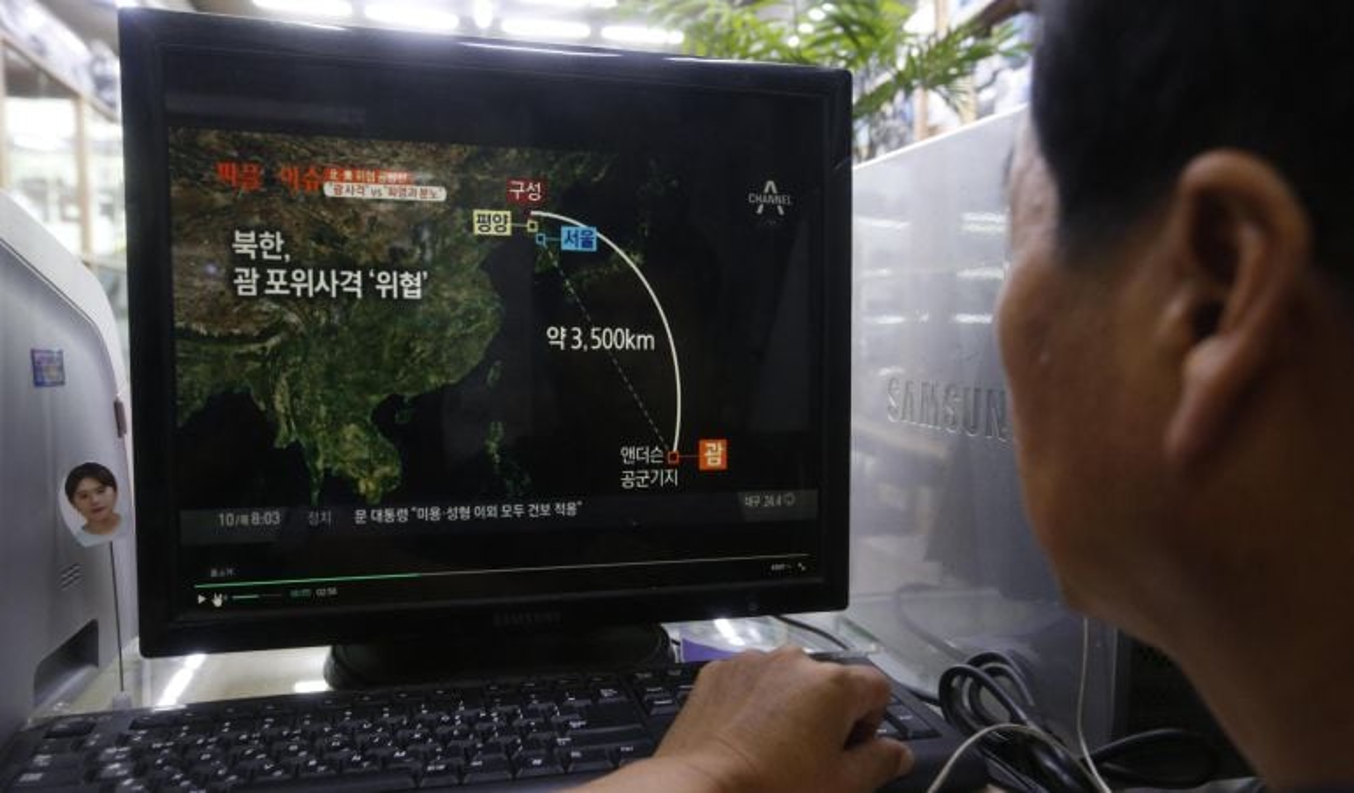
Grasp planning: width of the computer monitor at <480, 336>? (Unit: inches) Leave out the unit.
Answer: 14.5
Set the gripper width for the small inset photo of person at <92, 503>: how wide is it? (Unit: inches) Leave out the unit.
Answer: 1.1
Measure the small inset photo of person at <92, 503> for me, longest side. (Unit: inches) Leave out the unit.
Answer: 1.6
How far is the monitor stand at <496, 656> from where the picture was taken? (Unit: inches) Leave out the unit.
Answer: 24.1
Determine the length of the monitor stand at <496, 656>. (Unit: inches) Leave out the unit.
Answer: 7.4
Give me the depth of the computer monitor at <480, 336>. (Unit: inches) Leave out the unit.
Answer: 22.7
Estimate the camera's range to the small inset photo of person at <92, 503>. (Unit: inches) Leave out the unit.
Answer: 22.4
